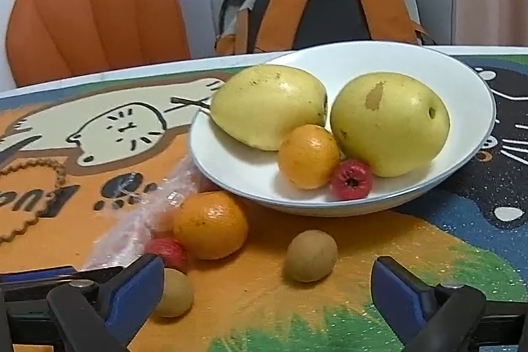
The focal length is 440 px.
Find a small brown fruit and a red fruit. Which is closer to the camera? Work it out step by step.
Small brown fruit: pixel (310, 257), depth ≈ 21.6 cm
Red fruit: pixel (349, 182), depth ≈ 24.8 cm
Comparison: 21.6 < 24.8
Closer to the camera: small brown fruit
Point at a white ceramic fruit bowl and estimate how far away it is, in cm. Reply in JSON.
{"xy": [240, 169], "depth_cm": 29.5}
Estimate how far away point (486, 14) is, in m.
1.332
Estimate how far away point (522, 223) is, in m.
0.219
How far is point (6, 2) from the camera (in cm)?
96.8
